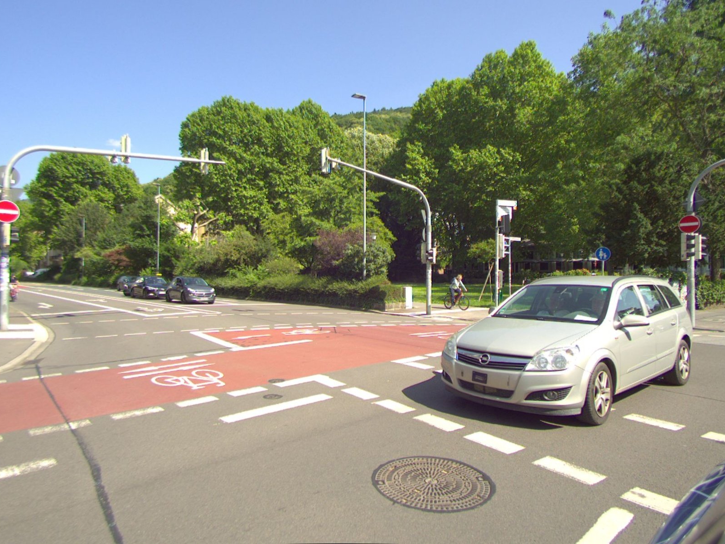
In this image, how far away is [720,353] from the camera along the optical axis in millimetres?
9320

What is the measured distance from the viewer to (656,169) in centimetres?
2098

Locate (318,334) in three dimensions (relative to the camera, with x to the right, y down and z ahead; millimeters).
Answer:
(-1111, 1510, 11244)

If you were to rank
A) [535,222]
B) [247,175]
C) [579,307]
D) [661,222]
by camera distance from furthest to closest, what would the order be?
[247,175] > [535,222] > [661,222] > [579,307]

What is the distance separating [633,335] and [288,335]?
7813 mm

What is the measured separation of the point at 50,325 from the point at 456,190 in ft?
187

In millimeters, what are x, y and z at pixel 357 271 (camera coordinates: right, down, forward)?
(-295, -40, 23430)

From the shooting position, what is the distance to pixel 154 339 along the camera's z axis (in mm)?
10511

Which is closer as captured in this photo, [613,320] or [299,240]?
[613,320]

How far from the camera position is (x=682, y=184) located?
20043 mm

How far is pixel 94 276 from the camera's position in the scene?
60079mm

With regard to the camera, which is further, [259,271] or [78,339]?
[259,271]

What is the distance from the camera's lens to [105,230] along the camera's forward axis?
194 ft

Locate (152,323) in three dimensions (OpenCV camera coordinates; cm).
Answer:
(-678, 158, 1423)

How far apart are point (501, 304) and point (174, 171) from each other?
253 ft

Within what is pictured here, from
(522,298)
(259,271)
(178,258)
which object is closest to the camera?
(522,298)

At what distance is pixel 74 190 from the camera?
77011 millimetres

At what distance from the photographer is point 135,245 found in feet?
151

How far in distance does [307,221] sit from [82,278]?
45612 mm

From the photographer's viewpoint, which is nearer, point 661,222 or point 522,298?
point 522,298

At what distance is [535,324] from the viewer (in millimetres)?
5109

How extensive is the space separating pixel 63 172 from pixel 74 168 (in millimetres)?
1899

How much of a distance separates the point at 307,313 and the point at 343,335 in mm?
7147
